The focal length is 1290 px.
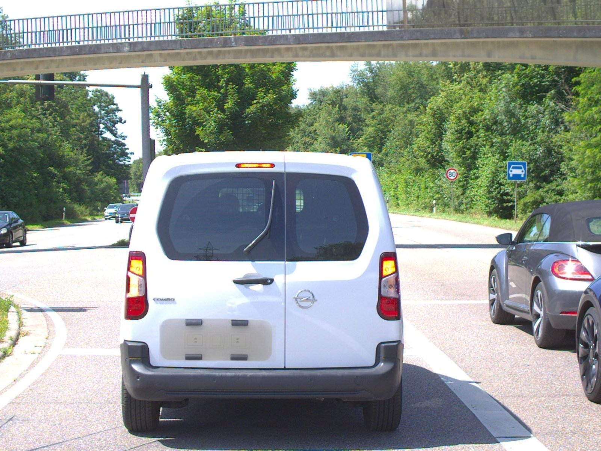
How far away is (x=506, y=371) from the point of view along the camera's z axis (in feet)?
37.3

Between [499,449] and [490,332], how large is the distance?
6761 millimetres

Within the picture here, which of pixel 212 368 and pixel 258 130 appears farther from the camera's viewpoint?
pixel 258 130

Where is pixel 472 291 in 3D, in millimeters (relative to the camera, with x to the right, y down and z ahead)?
(2806, 1069, 21005)

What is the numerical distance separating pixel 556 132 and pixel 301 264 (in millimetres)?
51054

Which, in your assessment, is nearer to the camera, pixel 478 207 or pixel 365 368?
pixel 365 368

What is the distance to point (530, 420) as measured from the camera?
29.1 ft

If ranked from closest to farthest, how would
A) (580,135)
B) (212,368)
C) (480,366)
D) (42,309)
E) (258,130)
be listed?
(212,368)
(480,366)
(42,309)
(258,130)
(580,135)

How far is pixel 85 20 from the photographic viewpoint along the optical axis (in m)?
39.9

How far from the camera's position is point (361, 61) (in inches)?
1552

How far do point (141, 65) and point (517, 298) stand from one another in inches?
1093

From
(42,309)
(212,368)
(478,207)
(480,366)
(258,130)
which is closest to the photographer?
(212,368)

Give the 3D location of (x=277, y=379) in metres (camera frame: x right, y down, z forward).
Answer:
(-0.14, 0.91, 7.67)

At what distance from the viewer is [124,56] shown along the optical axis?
1600 inches

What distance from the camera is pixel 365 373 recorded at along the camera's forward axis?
7754 millimetres

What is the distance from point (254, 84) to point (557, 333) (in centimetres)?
3797

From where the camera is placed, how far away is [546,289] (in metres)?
13.3

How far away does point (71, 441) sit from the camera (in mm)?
8023

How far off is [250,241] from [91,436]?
1902 mm

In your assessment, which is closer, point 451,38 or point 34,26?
point 451,38

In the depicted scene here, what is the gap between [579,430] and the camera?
335 inches

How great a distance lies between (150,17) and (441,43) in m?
9.08

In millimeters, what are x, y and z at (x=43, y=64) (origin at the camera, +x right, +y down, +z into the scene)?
(-8286, -5154, 41357)
